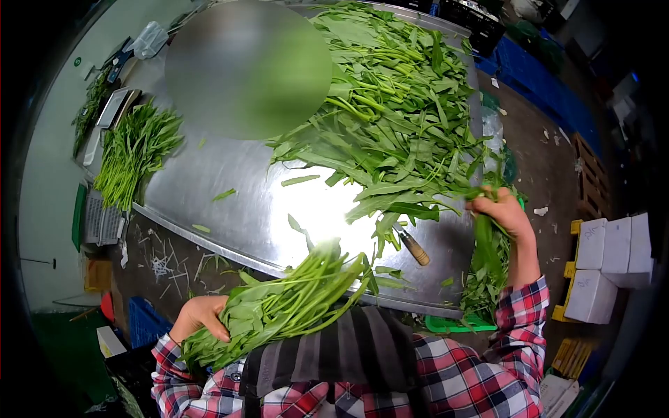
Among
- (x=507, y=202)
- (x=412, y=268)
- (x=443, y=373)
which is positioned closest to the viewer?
(x=443, y=373)

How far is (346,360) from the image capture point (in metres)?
0.183

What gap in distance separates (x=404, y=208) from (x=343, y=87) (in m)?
0.296

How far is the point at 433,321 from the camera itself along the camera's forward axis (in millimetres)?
634

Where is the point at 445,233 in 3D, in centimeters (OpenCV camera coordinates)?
(25.9, 5.8, 47.3)

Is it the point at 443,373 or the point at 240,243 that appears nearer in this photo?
the point at 443,373

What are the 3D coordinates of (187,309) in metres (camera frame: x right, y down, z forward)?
(-0.243, 0.161, 0.252)

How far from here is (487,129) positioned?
813 mm

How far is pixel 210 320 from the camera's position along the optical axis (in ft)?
0.751

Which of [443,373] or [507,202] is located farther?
[507,202]

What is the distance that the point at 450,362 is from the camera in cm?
16.9

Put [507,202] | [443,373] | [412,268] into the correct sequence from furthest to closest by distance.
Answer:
[412,268] > [507,202] > [443,373]

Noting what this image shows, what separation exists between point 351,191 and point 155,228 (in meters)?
1.734

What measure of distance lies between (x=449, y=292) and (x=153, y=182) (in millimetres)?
964

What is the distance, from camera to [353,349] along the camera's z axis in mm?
202

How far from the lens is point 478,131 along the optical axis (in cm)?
51.1

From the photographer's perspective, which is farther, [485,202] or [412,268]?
[412,268]

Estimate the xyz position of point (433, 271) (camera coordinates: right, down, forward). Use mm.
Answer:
(226, 146, 460)

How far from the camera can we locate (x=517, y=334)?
19.3 cm

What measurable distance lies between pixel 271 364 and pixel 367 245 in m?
0.344

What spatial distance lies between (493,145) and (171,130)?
132.8cm

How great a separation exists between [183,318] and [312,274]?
0.241 m

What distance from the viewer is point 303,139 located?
0.518 meters
